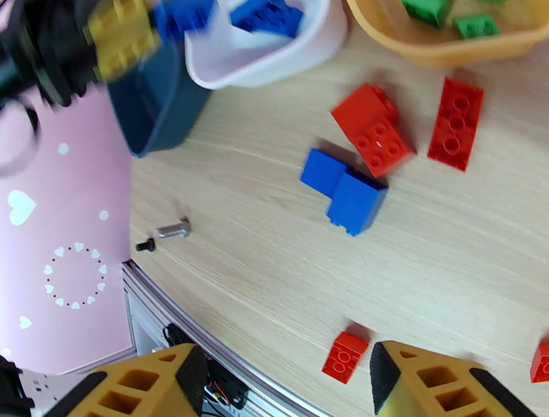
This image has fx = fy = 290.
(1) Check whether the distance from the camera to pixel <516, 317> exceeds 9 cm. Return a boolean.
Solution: true
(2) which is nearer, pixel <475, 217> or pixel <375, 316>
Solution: pixel <475, 217>
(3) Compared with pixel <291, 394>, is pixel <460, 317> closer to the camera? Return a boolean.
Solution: true
